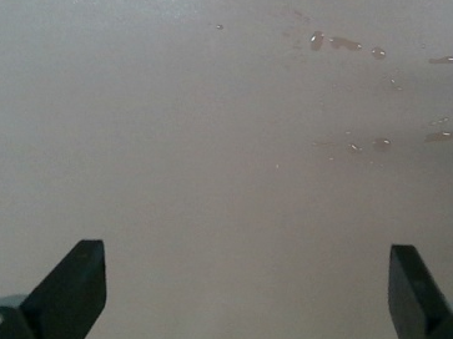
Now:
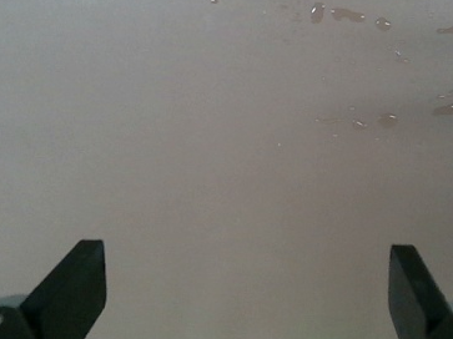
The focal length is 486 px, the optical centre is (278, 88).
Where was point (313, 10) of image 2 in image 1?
[313, 38]
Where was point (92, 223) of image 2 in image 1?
[93, 235]
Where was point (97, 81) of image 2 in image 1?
[105, 100]
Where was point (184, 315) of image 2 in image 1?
[178, 335]
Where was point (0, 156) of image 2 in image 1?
[6, 170]
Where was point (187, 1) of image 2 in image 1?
[194, 27]
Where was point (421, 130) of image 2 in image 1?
[413, 155]
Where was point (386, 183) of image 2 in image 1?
[379, 207]
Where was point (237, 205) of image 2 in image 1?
[235, 224]
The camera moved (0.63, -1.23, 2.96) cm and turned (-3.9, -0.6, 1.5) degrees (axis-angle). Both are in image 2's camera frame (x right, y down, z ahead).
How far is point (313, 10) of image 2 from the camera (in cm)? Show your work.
Same point in image 1: (313, 38)
Lens distortion: small
With the camera's turn undone = (313, 38) rotated by (3.9, 0.6, -1.5) degrees = (317, 3)
Shift in y = 3 - 10 = -7 px, too small to triangulate
Estimated depth ≈ 59.2 cm
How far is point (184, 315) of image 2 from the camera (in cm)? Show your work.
Same point in image 1: (178, 335)
Lens distortion: small
With the camera's turn undone = (178, 335) rotated by (3.9, 0.6, -1.5) degrees = (192, 297)
Shift in y = 297 - 315 = -18 px
Pixels from centre = 297 - 88 = 209 px
Depth = (focal length × move down - pixels from centre × move ahead) / shift = (486 × (-1.23) - 209 × 2.96) / (-18) = (-597.78 - 618.64) / (-18) = -1216.42 / (-18) = 67.6 cm
